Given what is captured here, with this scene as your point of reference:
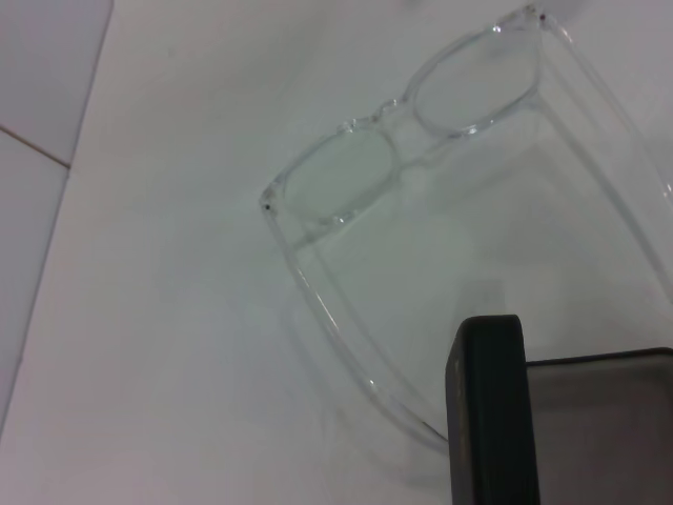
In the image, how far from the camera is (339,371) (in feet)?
0.919

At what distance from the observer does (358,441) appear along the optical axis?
265 millimetres

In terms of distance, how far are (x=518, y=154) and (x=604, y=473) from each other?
0.132 metres

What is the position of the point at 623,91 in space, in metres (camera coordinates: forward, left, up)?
(0.265, -0.120, 0.067)

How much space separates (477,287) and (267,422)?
0.111m

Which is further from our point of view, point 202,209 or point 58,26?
point 58,26

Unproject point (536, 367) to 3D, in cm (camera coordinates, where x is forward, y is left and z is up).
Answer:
(23.8, -7.7, -4.2)

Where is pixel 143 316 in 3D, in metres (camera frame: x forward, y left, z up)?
(0.348, 0.101, -0.033)

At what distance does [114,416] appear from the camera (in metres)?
0.334

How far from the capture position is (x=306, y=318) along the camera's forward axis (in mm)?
297

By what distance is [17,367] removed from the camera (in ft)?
1.252

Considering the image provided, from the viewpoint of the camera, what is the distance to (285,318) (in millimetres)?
303

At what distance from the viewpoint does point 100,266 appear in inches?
14.94

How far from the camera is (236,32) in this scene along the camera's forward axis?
400 millimetres

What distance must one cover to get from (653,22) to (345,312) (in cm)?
17.9

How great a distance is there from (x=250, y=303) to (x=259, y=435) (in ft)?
0.209

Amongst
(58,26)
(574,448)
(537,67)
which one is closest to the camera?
(574,448)

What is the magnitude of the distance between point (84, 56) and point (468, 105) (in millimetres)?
292

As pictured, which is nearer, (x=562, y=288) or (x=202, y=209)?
(x=562, y=288)

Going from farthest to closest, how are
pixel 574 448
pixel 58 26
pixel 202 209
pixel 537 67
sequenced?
pixel 58 26 > pixel 202 209 > pixel 537 67 > pixel 574 448

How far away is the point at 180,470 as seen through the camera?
0.992 feet

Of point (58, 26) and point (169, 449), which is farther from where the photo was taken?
point (58, 26)

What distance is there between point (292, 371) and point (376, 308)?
0.049 m
